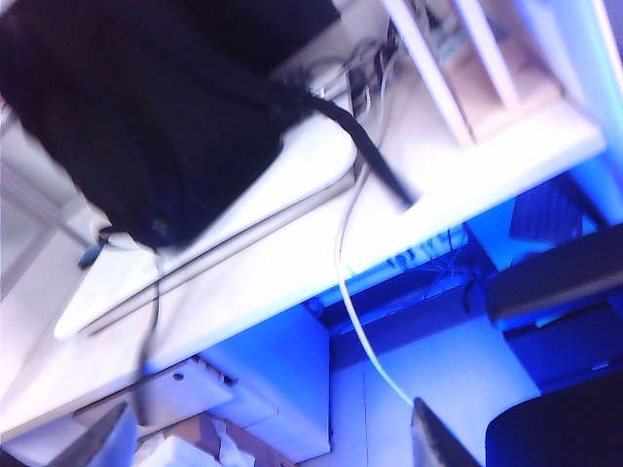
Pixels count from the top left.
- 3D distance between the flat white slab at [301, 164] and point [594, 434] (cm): 54.1
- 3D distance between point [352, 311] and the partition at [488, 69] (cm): 34.2
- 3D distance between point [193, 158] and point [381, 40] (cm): 48.1
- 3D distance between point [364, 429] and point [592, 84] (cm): 108.7
